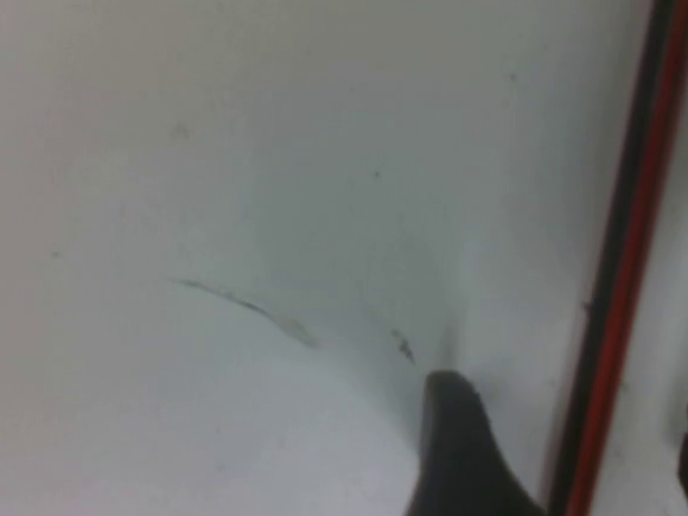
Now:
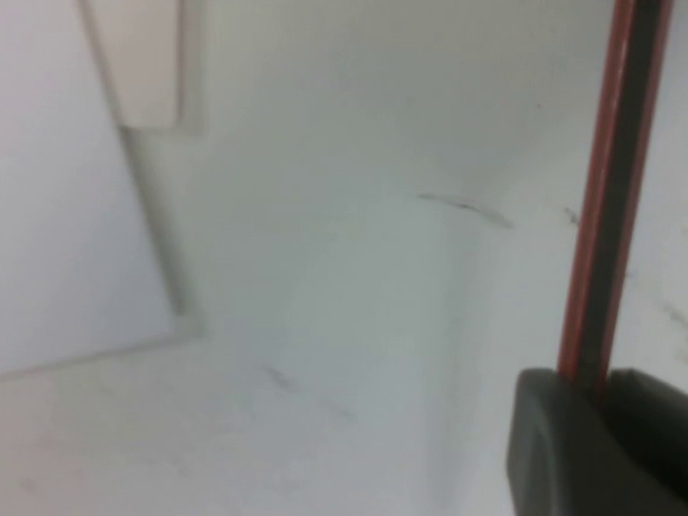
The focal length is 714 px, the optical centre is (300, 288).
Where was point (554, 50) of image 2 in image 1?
[437, 85]
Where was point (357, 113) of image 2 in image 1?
[117, 127]
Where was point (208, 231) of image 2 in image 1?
out of view
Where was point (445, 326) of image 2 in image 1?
[226, 458]
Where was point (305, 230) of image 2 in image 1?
[20, 297]
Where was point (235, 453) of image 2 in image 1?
out of view
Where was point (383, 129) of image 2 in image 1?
[158, 161]
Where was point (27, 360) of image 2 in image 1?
out of view
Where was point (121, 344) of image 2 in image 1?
out of view
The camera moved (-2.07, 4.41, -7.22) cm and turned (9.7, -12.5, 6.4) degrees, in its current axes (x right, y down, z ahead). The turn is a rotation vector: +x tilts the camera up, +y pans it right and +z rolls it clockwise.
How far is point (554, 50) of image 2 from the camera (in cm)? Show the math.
Match in image 1: (437, 85)
Lens distortion: small
Without the rotation = (437, 85) rotated by (-9.7, 12.5, -6.4) degrees = (582, 179)
Parallax in y = 179 - 50 = 129 px
Pixels from centre = 179 - 288 = -109 px
Depth = (focal length · move down - pixels from centre · move ahead) / parallax = (714 · 4.41 - (-109) · (-7.22)) / 129 = (3148.74 - 786.98) / 129 = 2361.76 / 129 = 18.3 cm
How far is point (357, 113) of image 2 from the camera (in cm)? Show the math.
Match in image 1: (117, 127)
Lens distortion: small
Without the rotation = (117, 127) rotated by (-9.7, 12.5, -6.4) degrees = (270, 265)
Parallax in y = 265 - 113 = 152 px
Pixels from centre = 265 - 288 = -23 px
Depth = (focal length · move down - pixels from centre · move ahead) / parallax = (714 · 4.41 - (-23) · (-7.22)) / 152 = (3148.74 - 166.06) / 152 = 2982.68 / 152 = 19.6 cm
